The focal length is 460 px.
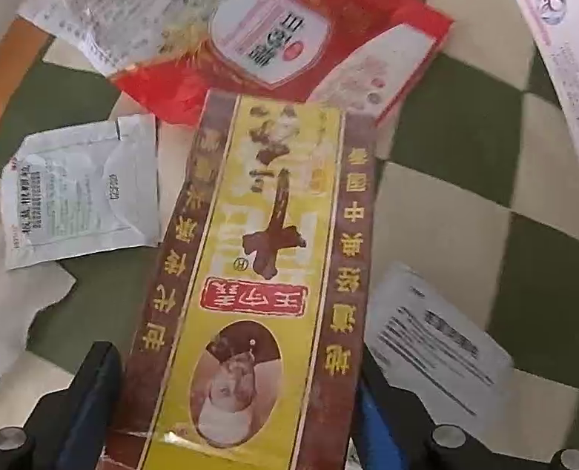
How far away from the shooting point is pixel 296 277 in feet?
0.378

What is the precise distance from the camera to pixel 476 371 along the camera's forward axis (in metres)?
0.243

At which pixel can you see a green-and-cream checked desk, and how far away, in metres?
[505, 260], 0.254 metres

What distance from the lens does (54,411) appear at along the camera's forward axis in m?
0.076

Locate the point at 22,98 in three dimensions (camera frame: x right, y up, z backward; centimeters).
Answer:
(-18.9, 10.0, -27.0)

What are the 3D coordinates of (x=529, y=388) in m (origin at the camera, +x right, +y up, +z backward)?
(0.155, -0.095, -0.243)

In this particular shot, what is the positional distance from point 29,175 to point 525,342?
33.0cm

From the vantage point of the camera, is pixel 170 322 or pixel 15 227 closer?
pixel 170 322

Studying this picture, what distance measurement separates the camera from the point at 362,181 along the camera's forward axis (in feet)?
0.436

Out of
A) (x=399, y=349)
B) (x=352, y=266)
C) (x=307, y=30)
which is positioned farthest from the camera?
(x=307, y=30)

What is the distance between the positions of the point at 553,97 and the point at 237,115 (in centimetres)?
25.8

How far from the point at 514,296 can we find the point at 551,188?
0.256 feet

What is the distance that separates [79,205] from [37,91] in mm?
102

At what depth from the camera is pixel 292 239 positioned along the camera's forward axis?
0.121m

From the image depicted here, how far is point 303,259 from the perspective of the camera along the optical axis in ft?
0.387

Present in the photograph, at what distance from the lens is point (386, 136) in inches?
10.56

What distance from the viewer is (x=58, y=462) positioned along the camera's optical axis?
0.211 ft

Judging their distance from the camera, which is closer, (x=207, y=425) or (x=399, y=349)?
(x=207, y=425)
